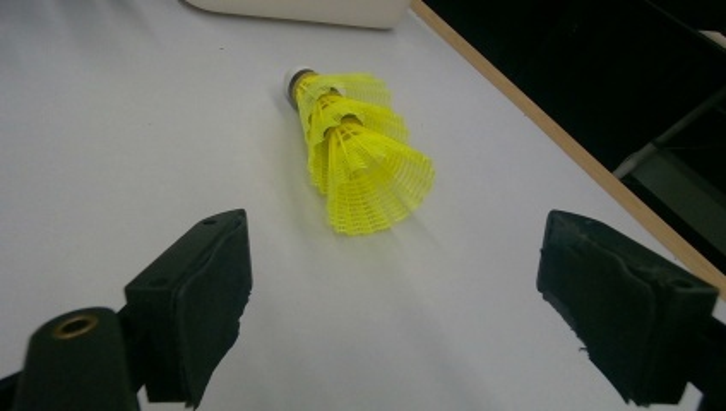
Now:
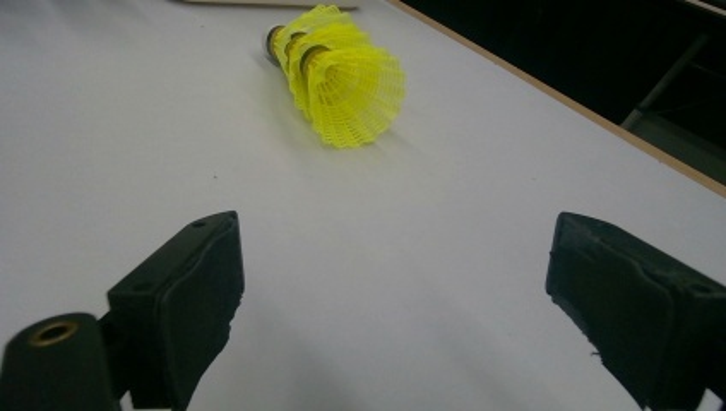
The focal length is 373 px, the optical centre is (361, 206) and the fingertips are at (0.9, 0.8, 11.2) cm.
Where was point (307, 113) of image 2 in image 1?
[322, 189]
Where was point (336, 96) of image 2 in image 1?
[356, 174]
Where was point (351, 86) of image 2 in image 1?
[375, 163]
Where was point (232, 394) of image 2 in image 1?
out of view
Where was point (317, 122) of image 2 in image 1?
[332, 203]
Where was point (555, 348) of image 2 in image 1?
out of view
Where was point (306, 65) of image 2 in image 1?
[331, 135]
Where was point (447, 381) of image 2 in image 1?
out of view
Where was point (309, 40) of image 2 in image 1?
[341, 106]
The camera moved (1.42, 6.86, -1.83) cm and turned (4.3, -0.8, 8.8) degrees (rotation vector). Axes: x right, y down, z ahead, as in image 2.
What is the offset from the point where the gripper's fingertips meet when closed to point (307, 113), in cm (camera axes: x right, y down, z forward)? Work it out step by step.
In image 1: (322, 189)
Lens distortion: small
With the camera's turn undone = (322, 189) rotated by (-4.3, 0.8, -8.8) degrees = (327, 223)
Shift in y = 223 - 113 = 110 px
Pixels from centre = 223 - 206 = 17 px
Depth = (focal length * move down - pixels from centre * move ahead) / shift = (373 * 6.86 - 17 * (-1.83)) / 110 = (2558.78 - (-31.11)) / 110 = 2589.89 / 110 = 23.5 cm
Right of the camera = (x - centre x) * depth / focal length = (307 - 361) * 23.5 / 373 = -3.4 cm
Down from the camera = (y - centre y) * depth / focal length = (113 - 206) * 23.5 / 373 = -5.9 cm
Offset = (right, down, depth) - fingertips = (-3.4, -5.9, 23.5) - (0.9, 0.8, 11.2) = (-4.3, -6.7, 12.3) cm
Is that point where the fingertips would close? no
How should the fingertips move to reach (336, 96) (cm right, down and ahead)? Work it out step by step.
In image 1: (356, 174)
Lens distortion: small
With the camera's turn undone = (356, 174) rotated by (-4.3, 0.8, -8.8) degrees = (359, 203)
Shift in y = 203 - 96 = 107 px
Pixels from centre = 203 - 206 = -3 px
Depth = (focal length * move down - pixels from centre * move ahead) / shift = (373 * 6.86 - (-3) * (-1.83)) / 107 = (2558.78 - 5.49) / 107 = 2553.29 / 107 = 23.9 cm
Right of the camera = (x - centre x) * depth / focal length = (336 - 361) * 23.9 / 373 = -1.6 cm
Down from the camera = (y - centre y) * depth / focal length = (96 - 206) * 23.9 / 373 = -7.0 cm
Offset = (right, down, depth) - fingertips = (-1.6, -7.0, 23.9) - (0.9, 0.8, 11.2) = (-2.5, -7.8, 12.7) cm
Is that point where the fingertips would close? no
